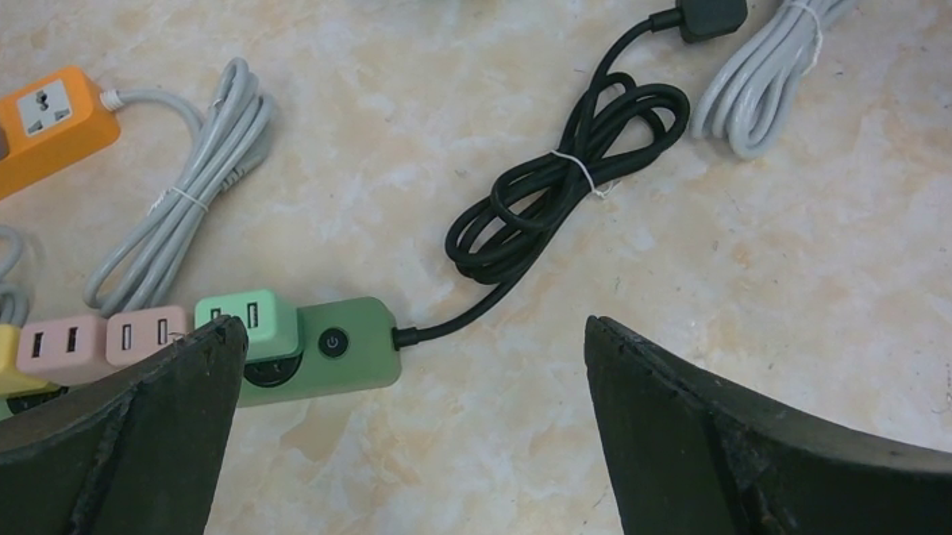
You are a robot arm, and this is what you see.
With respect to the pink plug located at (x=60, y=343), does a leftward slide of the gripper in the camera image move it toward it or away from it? toward it
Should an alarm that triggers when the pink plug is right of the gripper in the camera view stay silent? yes
